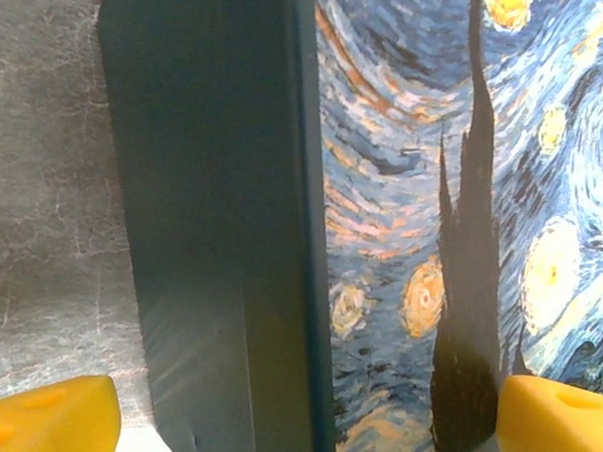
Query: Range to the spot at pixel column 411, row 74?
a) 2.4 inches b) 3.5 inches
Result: a) 2.4 inches
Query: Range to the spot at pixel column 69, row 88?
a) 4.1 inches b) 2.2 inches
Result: a) 4.1 inches
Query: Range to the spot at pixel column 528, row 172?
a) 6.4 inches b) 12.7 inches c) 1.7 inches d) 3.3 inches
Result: d) 3.3 inches
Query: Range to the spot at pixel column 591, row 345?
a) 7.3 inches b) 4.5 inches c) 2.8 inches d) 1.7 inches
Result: b) 4.5 inches
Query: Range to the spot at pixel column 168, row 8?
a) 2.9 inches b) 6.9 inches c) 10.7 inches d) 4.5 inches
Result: a) 2.9 inches
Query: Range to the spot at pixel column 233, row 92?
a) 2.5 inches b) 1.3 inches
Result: a) 2.5 inches
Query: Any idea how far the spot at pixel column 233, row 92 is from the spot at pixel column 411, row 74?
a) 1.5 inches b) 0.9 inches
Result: b) 0.9 inches
